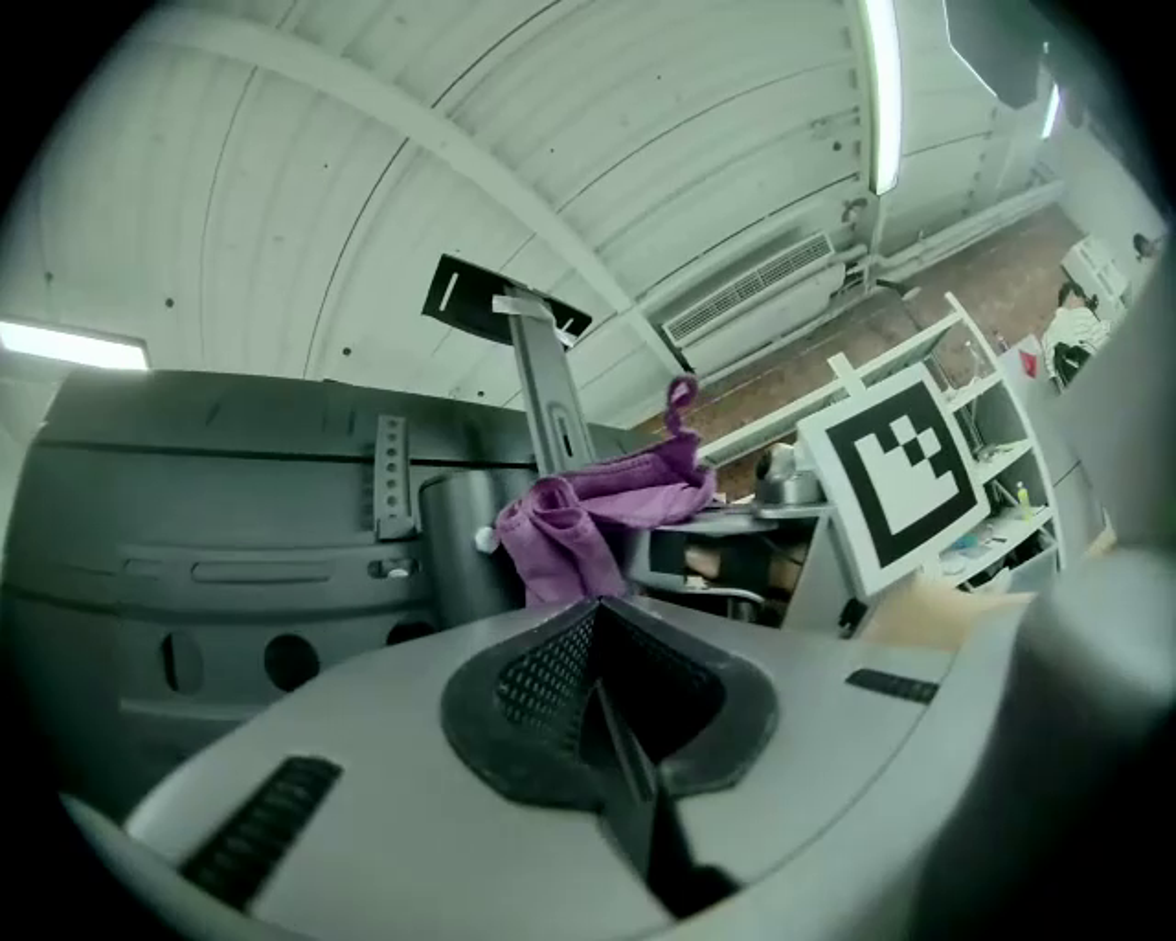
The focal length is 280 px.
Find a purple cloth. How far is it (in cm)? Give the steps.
Position in the image: (548, 530)
Endpoints: (524, 579), (694, 452)
Span in pixels = √((694 − 524)² + (579 − 452)²) = 212 px
Actual span ≈ 9.7 cm
Depth = focal length × actual span / span in pixels = 280 × 9.7 / 212 = 12.8 cm
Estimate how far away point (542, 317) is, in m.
0.333
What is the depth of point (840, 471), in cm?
7.6
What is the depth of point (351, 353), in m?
1.306
